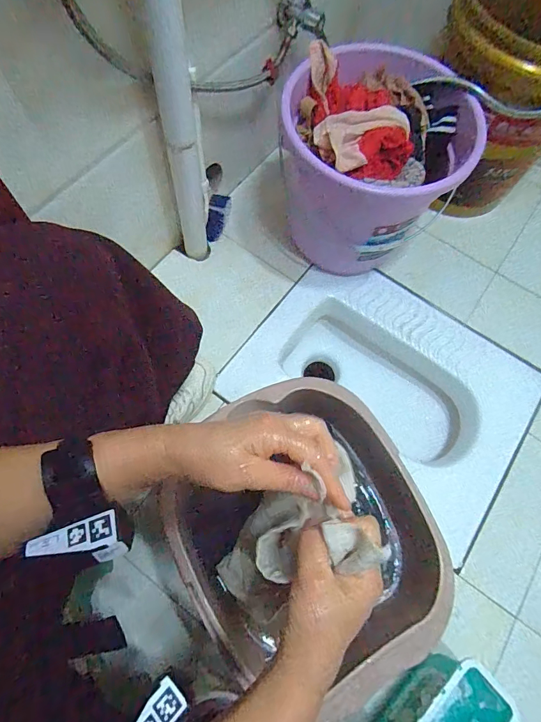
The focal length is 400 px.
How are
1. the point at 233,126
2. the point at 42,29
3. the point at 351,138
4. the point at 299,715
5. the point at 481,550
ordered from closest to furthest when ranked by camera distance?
the point at 299,715 < the point at 42,29 < the point at 351,138 < the point at 481,550 < the point at 233,126

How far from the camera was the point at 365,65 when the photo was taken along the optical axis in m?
0.73

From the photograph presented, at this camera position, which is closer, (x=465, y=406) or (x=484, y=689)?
(x=484, y=689)

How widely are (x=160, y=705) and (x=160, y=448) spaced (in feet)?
0.56

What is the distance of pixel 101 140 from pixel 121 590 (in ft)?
2.22

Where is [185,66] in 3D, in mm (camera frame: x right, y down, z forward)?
(-118, -410, 552)

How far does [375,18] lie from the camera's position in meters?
0.87

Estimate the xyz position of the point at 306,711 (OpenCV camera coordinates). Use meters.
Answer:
(0.024, 0.237, 0.273)

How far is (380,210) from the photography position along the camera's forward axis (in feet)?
2.37

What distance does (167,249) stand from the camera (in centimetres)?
86.4

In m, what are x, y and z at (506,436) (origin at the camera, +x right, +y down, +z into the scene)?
(0.453, 0.145, 0.771)

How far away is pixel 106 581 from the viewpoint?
63.5 centimetres

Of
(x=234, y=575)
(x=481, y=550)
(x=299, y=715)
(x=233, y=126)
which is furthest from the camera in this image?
(x=233, y=126)

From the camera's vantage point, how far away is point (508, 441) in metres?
0.77

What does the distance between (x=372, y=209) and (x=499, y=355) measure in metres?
0.41

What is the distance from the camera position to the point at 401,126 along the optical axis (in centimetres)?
65.5

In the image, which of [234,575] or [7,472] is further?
[234,575]

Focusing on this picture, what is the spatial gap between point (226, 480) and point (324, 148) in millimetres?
574

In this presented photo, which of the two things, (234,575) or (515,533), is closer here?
(234,575)

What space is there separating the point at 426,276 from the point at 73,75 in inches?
29.72

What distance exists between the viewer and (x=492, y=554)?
0.70 m

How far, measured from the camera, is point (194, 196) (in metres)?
0.78

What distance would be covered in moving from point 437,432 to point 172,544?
2.115 feet
